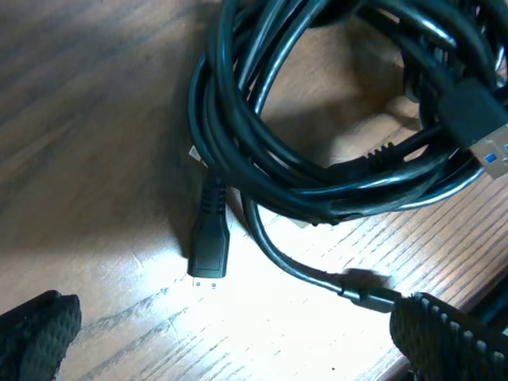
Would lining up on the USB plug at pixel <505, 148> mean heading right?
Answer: Yes
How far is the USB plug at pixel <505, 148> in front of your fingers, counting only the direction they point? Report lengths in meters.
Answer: About 0.025 meters
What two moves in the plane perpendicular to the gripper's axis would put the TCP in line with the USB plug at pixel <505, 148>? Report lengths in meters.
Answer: Right 0.080 meters and up 0.039 meters
